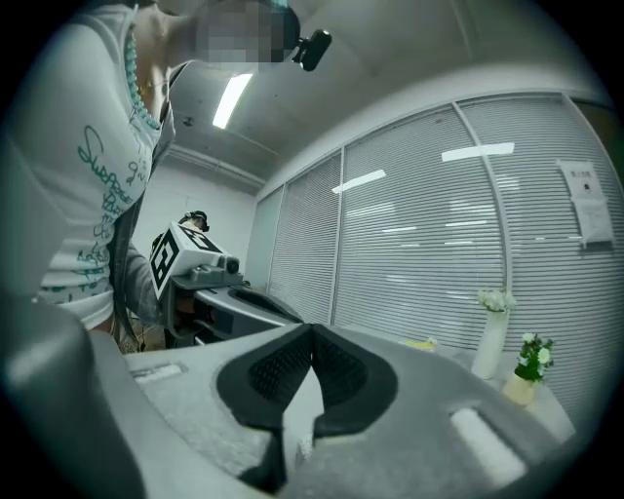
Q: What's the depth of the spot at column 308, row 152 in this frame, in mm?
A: approx. 1905 millimeters
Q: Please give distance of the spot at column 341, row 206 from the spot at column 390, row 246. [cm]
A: approx. 58.6 centimeters
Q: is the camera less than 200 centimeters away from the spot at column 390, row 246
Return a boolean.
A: true
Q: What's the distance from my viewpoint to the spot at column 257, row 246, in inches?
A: approx. 98.0 inches
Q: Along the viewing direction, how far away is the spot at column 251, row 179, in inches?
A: approx. 108.9 inches
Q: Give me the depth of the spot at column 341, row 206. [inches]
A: approx. 51.0 inches
